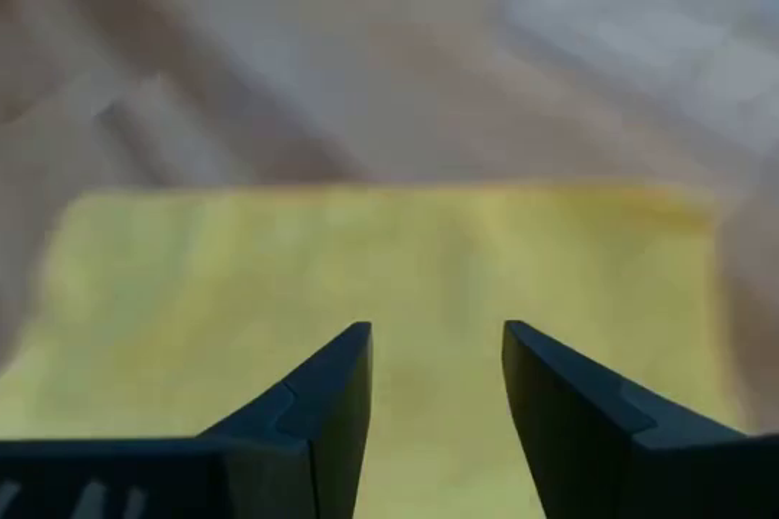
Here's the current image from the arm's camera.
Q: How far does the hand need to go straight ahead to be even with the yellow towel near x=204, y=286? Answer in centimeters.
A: Roughly 10.1 centimeters
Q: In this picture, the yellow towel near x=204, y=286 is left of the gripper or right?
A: Left
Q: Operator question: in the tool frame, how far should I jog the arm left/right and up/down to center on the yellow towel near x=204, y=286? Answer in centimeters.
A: Left by 10.0 centimeters, down by 3.0 centimeters
